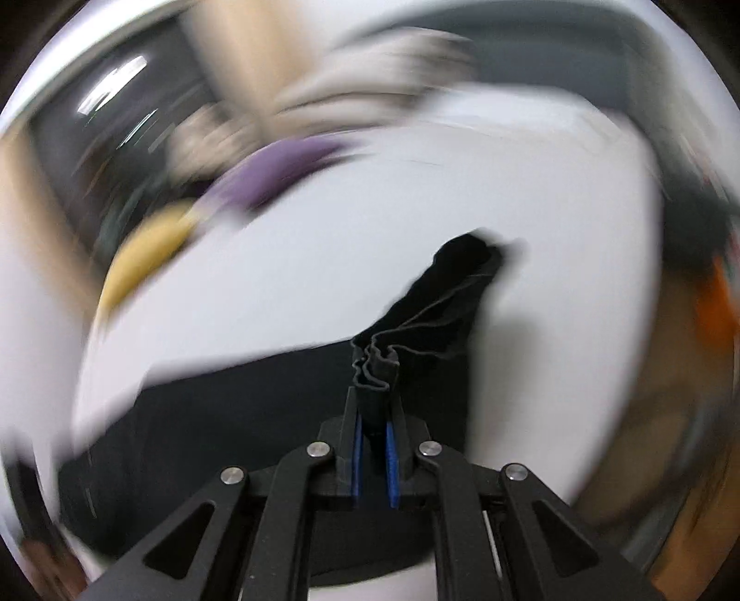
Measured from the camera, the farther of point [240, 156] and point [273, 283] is point [240, 156].
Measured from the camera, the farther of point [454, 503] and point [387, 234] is point [387, 234].
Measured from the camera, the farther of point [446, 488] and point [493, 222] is point [493, 222].
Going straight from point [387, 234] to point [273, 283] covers 197 mm.
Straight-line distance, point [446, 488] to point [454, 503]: 6 mm.
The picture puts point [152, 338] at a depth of 444 mm.
